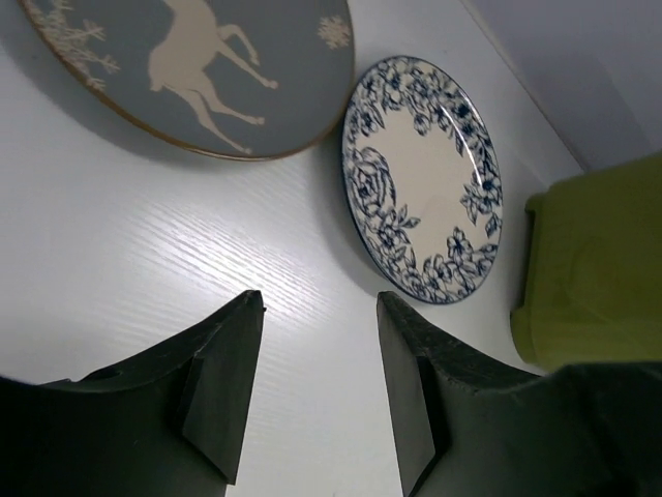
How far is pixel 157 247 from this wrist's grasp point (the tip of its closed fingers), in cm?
12.0

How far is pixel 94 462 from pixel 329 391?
0.24 meters

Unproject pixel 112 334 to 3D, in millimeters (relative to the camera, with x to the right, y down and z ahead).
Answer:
(-114, 41, 206)

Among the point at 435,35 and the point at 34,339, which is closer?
the point at 34,339

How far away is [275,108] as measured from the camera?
267 mm

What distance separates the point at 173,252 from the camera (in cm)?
22.9

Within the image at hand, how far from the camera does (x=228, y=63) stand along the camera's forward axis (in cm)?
25.2

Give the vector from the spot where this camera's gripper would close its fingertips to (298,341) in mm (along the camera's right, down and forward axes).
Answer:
(-18, 43, 125)

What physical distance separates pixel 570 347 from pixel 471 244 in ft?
0.46

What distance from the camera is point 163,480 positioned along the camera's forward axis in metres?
0.07

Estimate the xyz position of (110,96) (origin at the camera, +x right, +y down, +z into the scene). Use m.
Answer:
(-0.112, -0.079, 0.201)

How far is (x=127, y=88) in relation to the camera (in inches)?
8.24

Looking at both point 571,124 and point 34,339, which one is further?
point 571,124

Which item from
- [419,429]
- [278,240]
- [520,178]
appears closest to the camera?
[419,429]

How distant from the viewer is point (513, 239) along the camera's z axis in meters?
0.47

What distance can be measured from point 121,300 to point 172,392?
0.16m

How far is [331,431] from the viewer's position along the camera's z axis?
284 mm

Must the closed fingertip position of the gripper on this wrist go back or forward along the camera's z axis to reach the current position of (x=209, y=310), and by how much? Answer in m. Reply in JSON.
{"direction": "forward", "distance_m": 0.089}

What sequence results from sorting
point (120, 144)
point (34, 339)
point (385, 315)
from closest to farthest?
point (385, 315) < point (34, 339) < point (120, 144)

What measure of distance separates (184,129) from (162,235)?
2.36 inches

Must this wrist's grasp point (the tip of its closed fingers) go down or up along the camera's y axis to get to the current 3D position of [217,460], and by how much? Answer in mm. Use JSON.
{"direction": "down", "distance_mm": 31}

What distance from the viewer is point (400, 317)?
11.1 cm

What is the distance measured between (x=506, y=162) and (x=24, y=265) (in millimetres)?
465

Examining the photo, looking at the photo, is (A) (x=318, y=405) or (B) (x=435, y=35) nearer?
(A) (x=318, y=405)

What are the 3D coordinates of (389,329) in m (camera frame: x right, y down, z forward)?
(0.016, 0.022, 0.118)

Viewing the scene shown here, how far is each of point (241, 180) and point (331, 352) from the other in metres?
0.14

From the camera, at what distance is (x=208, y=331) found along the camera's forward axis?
0.332 feet
